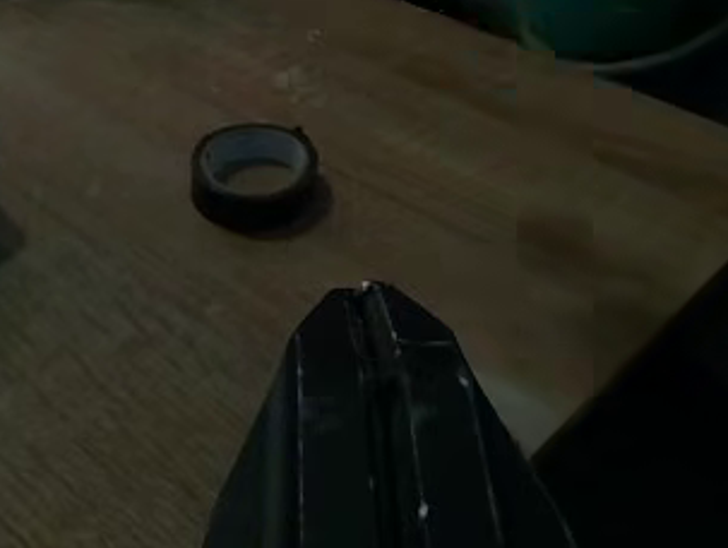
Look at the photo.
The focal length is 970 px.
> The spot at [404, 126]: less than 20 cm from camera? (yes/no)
no
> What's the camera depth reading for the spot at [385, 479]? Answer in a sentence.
The spot at [385, 479] sits about 7.5 cm away.
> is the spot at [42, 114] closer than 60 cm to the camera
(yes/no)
yes
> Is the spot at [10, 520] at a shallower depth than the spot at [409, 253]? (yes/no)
yes
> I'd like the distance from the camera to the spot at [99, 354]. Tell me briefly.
Looks like 27.0 cm.
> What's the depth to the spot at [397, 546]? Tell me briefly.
Somewhere near 7.1 cm.
